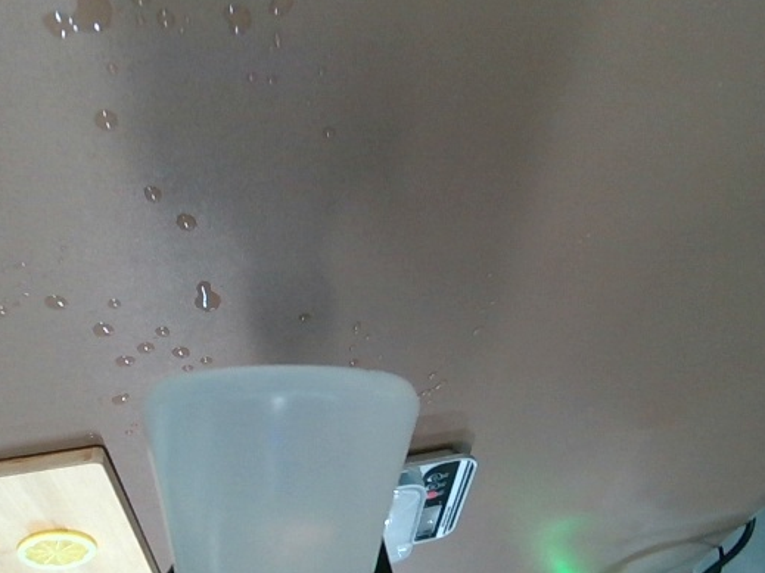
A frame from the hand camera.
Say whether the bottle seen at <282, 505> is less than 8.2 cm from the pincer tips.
Yes.
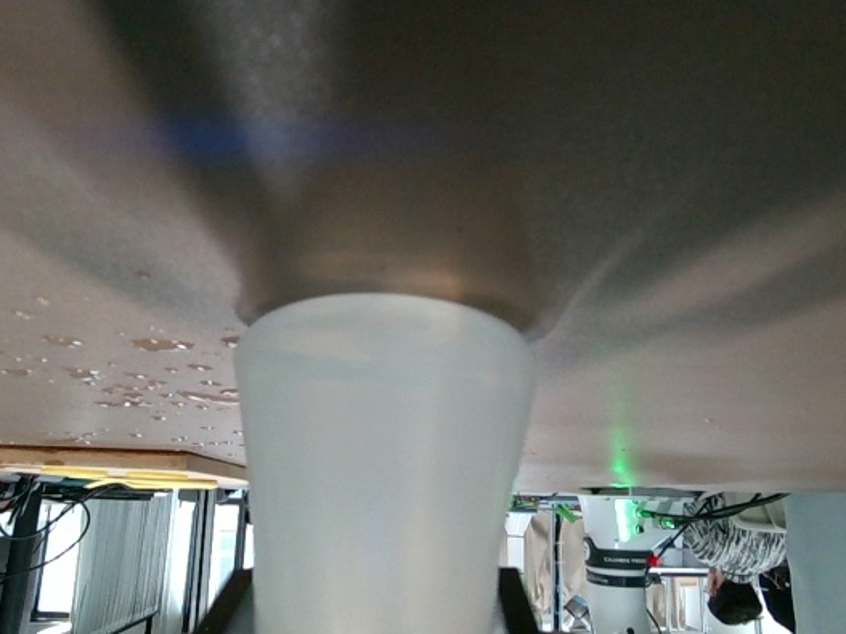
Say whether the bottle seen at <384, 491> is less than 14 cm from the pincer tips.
Yes.
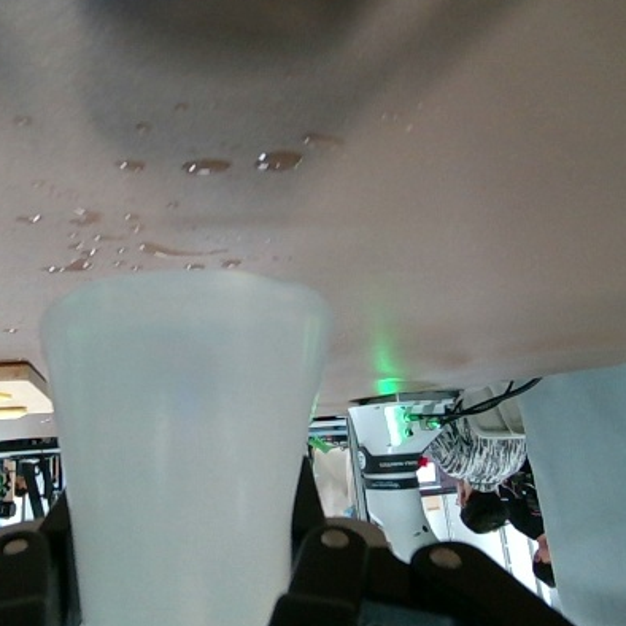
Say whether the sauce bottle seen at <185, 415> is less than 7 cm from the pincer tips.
Yes.
